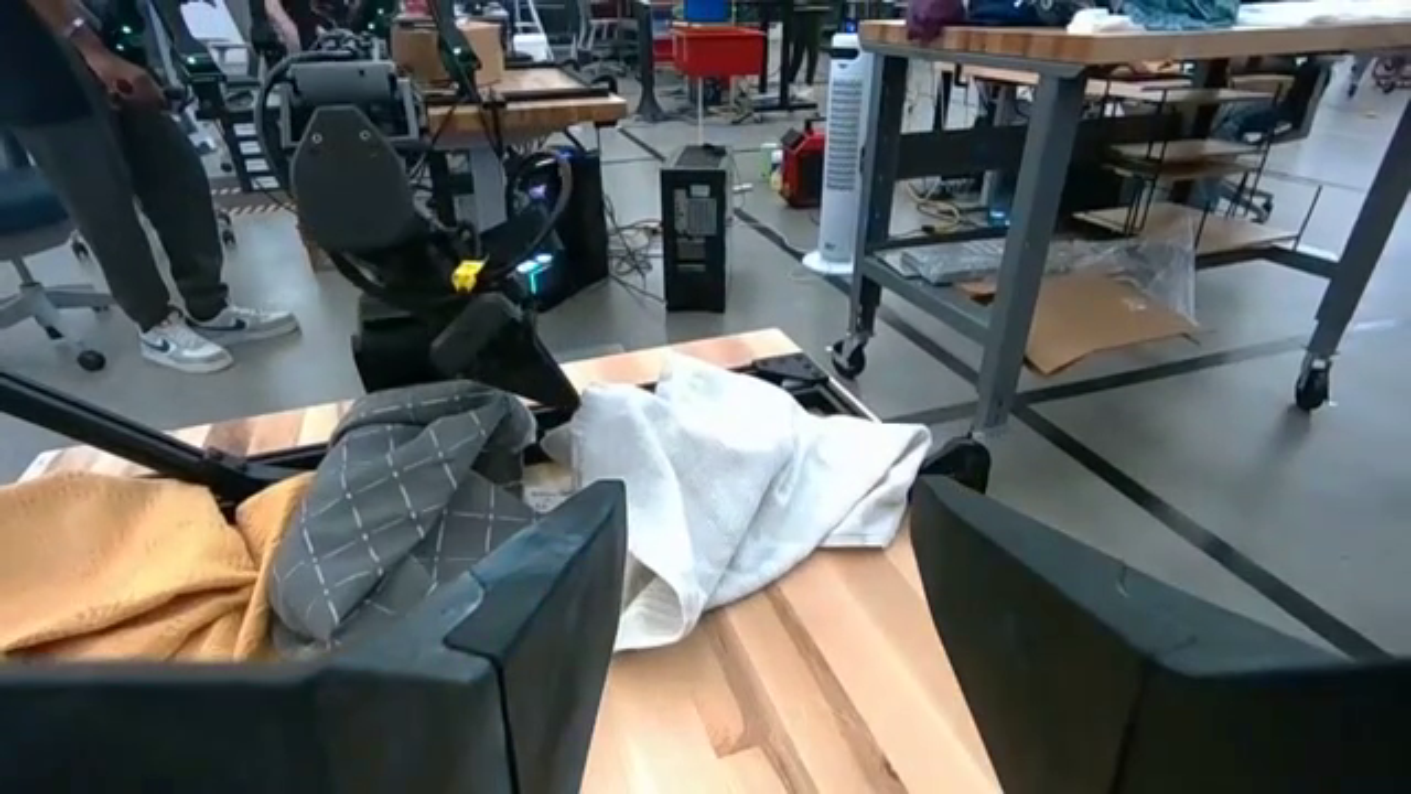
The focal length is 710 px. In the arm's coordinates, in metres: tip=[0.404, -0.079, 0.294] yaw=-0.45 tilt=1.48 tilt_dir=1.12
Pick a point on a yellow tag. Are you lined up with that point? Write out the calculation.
Yellow tag: at (468, 272)
Spot straight below the gripper: below the picture
Offset right in the picture ≈ -0.159 m
Offset up in the picture ≈ 0.348 m
Picture right, in the arm's axes = (cos(yaw), sin(yaw)) = (cos(-0.45), sin(-0.45)) = (0.900, -0.435)
Picture up, in the arm's axes = (-sin(yaw), cos(yaw)) = (0.435, 0.900)
Move = offset right × picture right + offset up × picture up = -0.159 × (0.900, -0.435) + 0.348 × (0.435, 0.900) = (0.008, 0.382) m
Target = tip + move = (0.404, -0.079) + (0.008, 0.382) = (0.412, 0.303) m
Distance to move = √(0.008² + 0.382²) = 0.382 m
Lined up (within 0.02 m)? 0.382 ≥ 0.02, so no
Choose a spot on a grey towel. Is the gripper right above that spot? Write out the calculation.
Grey towel: at (413, 508)
Spot straight below the gripper: below the picture
Offset right in the picture ≈ -0.203 m
Offset up in the picture ≈ 0.294 m
Picture right, in the arm's axes = (cos(yaw), sin(yaw)) = (cos(-0.45), sin(-0.45)) = (0.900, -0.435)
Picture up, in the arm's axes = (-sin(yaw), cos(yaw)) = (0.435, 0.900)
Move = offset right × picture right + offset up × picture up = -0.203 × (0.900, -0.435) + 0.294 × (0.435, 0.900) = (-0.055, 0.353) m
Target = tip + move = (0.404, -0.079) + (-0.055, 0.353) = (0.349, 0.274) m
Distance to move = √((-0.055)² + 0.353²) = 0.357 m
Lined up (within 0.02 m)? 0.357 ≥ 0.02, so no
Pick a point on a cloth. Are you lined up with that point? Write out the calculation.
Cloth: at (761, 481)
Spot straight below the gripper: below the picture
Offset right in the picture ≈ 0.029 m
Offset up in the picture ≈ 0.352 m
Picture right, in the arm's axes = (cos(yaw), sin(yaw)) = (cos(-0.45), sin(-0.45)) = (0.900, -0.435)
Picture up, in the arm's axes = (-sin(yaw), cos(yaw)) = (0.435, 0.900)
Move = offset right × picture right + offset up × picture up = 0.029 × (0.900, -0.435) + 0.352 × (0.435, 0.900) = (0.179, 0.304) m
Target = tip + move = (0.404, -0.079) + (0.179, 0.304) = (0.583, 0.225) m
Distance to move = √(0.179² + 0.304²) = 0.353 m
Lined up (within 0.02 m)? 0.353 ≥ 0.02, so no
